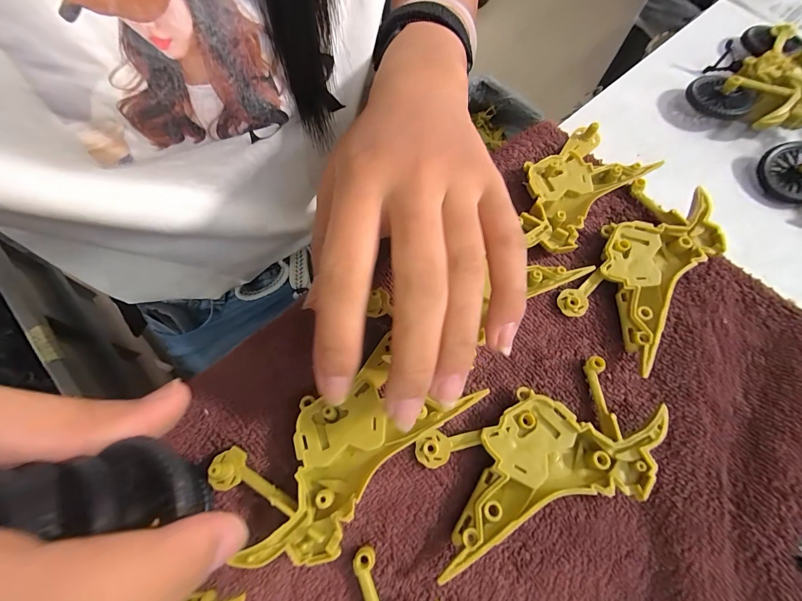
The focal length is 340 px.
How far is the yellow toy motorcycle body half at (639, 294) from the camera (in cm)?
16.8
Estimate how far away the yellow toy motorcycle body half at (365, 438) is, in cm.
13.4
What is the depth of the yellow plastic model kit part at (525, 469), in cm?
13.7
